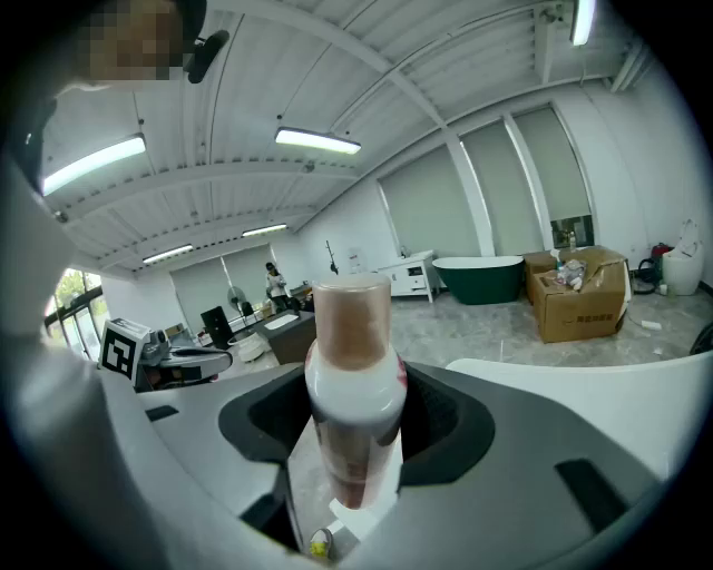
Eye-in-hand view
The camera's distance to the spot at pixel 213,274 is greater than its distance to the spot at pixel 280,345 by 9.9 ft.
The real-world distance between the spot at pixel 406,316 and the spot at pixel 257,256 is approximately 16.6 ft.
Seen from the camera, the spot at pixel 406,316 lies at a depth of 8.1 ft.
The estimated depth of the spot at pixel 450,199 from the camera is 7.8 ft.
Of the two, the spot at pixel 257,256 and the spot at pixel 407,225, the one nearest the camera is the spot at pixel 407,225.
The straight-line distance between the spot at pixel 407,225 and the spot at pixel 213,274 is 18.2 ft.
